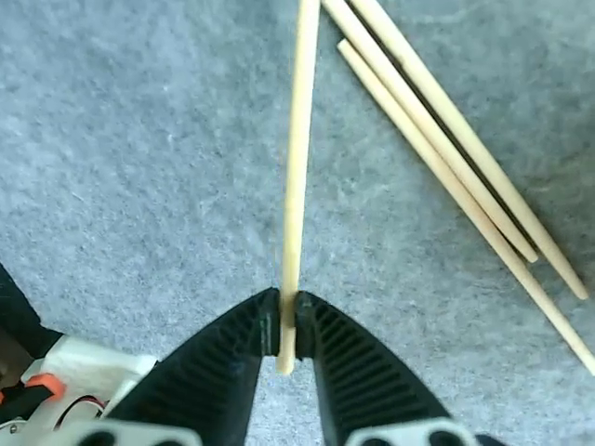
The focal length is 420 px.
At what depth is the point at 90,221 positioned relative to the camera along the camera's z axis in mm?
197

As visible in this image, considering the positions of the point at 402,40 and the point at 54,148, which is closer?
the point at 402,40

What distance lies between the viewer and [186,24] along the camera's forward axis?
0.474 ft

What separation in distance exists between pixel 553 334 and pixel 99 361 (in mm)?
235

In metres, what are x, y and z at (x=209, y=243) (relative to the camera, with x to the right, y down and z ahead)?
(-0.046, 0.010, 0.195)

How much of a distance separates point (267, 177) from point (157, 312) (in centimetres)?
10.6

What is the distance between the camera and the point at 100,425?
0.234ft

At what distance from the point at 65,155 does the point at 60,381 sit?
140 millimetres

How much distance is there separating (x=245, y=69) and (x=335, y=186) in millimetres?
56

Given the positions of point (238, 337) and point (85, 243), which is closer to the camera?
point (238, 337)

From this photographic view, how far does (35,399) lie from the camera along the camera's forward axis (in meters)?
0.229

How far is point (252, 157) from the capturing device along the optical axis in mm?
168

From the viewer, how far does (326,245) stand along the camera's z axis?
187mm

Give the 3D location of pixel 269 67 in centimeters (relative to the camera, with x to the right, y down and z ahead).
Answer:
(-1.4, -5.5, 14.9)

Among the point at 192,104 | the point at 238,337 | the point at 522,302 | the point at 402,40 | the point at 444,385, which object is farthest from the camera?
the point at 444,385

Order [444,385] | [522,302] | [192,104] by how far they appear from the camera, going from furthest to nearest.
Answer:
[444,385] → [522,302] → [192,104]

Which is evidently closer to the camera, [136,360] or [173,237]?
[173,237]

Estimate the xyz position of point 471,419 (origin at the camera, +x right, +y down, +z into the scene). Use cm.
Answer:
(9.2, 11.1, 23.7)

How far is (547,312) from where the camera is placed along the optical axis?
0.616ft

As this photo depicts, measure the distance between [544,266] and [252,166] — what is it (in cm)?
12.9

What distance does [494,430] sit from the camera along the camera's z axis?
24.0 cm

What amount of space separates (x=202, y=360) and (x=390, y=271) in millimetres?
113

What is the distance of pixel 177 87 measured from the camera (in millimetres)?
156
